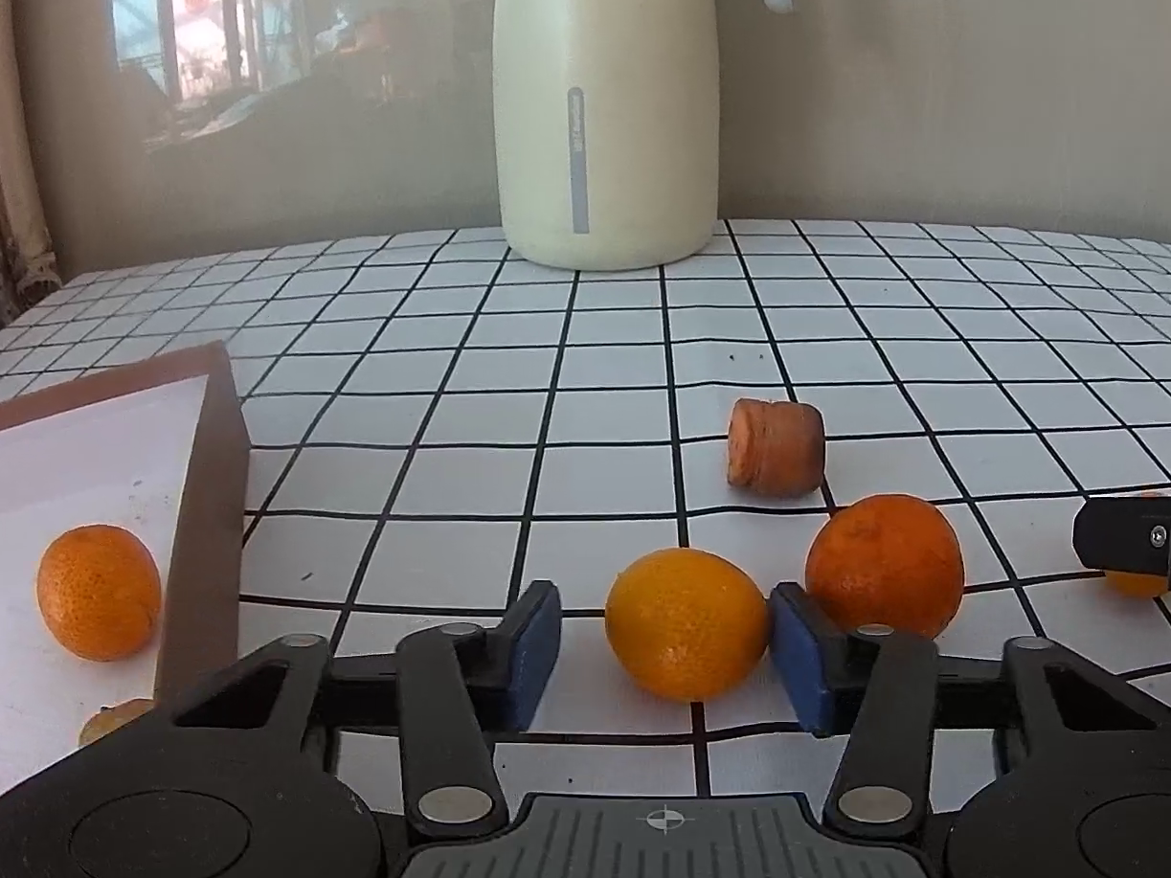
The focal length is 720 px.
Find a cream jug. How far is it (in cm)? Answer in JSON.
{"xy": [604, 81], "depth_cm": 33.6}
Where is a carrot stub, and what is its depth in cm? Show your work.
Position in the image: (777, 445)
Endpoints: (772, 499), (779, 401)
Size in the image = √((779 - 772)² + (499 - 401)²) = 98 px
Real size ≈ 2.9 cm
Distance = focal length · real size / size in the image = 720 · 2.9 / 98 = 21.3 cm
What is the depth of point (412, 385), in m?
0.287
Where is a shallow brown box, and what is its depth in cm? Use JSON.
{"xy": [196, 492], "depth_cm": 15.7}
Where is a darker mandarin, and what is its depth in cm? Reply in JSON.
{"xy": [885, 564], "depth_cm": 15.0}
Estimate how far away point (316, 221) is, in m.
0.499
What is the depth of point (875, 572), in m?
0.150
